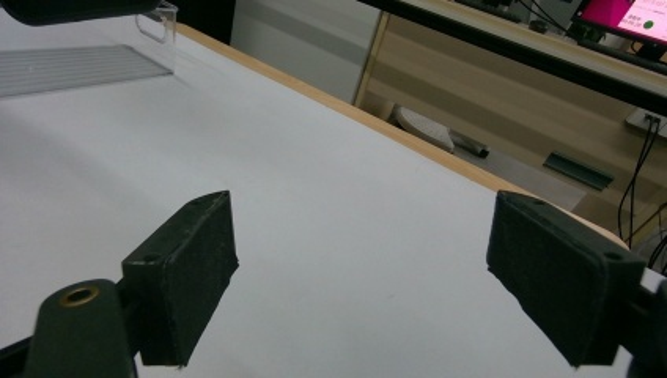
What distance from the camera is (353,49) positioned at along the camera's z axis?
1438 millimetres

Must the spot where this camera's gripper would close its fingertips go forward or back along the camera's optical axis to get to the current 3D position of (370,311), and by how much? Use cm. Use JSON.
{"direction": "forward", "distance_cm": 9.5}

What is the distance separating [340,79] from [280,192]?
4.401ft

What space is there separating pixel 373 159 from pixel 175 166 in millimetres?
191

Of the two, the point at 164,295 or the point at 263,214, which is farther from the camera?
the point at 263,214

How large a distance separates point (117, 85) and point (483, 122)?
4.209ft

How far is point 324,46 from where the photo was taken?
58.89 inches

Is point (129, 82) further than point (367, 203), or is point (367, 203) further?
point (129, 82)

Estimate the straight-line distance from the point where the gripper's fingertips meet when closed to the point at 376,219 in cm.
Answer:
17.3

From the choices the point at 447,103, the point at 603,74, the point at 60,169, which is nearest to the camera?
the point at 60,169

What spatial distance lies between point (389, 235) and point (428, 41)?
1240mm

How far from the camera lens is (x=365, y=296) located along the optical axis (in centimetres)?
21.5

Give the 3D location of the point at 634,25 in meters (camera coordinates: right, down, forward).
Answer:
(1.114, -0.600, 1.257)

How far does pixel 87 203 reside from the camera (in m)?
0.216

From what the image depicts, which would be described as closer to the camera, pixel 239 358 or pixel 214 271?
pixel 214 271

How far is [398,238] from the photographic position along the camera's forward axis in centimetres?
27.0

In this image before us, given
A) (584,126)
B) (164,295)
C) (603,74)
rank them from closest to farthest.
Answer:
(164,295) → (603,74) → (584,126)

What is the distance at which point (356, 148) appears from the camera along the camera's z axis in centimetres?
37.3

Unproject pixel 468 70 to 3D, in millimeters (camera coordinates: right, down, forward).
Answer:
(507, -445, 1278)

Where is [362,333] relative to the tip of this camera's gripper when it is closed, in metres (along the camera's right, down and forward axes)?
(0.008, 0.076, 0.082)

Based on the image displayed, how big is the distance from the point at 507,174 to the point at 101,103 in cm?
203.2

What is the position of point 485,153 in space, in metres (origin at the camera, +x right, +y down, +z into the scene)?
(0.906, -0.208, 2.028)

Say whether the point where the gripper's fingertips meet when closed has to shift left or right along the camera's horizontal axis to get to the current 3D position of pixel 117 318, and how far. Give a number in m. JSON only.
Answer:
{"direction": "left", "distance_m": 0.044}

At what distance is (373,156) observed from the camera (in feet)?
1.208

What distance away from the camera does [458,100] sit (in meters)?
1.343

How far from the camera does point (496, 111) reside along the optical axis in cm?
128.8

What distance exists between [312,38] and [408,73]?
457mm
